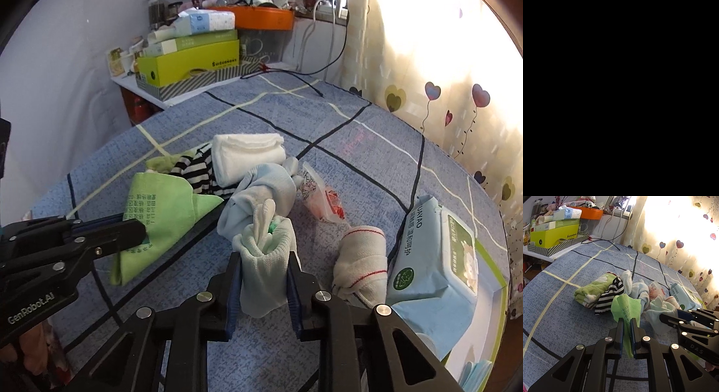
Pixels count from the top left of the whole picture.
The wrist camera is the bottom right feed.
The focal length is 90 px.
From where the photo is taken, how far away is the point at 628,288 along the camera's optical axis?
0.193 m

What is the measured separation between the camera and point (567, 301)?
172 millimetres

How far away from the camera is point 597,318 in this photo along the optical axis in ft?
0.562

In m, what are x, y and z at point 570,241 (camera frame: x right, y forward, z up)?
(-0.241, 0.336, 0.244)

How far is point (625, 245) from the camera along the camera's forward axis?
21.73 inches

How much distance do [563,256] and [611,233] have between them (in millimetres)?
488

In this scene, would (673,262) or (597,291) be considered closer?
(597,291)

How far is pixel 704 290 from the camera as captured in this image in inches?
28.45

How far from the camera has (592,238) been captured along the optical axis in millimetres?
495

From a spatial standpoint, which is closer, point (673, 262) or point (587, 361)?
point (587, 361)

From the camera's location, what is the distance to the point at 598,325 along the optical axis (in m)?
0.162

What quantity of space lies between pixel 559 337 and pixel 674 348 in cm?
16.5

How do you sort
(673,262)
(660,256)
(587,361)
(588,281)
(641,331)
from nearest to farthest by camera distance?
(587,361), (641,331), (588,281), (660,256), (673,262)

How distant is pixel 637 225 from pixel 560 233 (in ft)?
1.410

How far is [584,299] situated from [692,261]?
31.99 inches

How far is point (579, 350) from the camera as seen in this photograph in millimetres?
60

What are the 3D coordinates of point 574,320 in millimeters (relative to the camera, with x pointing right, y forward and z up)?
(-86, 151, -48)
